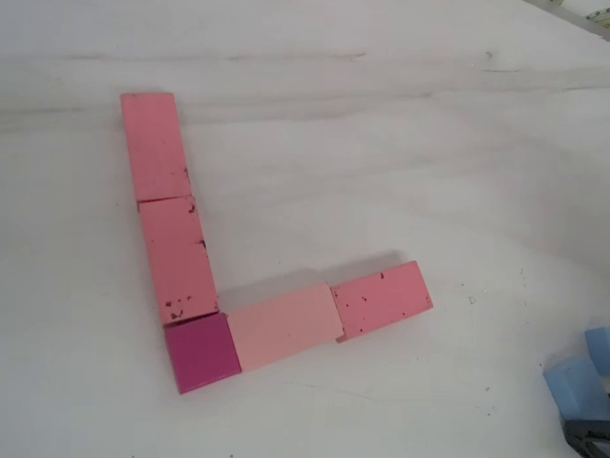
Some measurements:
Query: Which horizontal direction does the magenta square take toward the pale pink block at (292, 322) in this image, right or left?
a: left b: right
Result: b
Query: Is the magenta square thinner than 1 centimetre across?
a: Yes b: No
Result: b
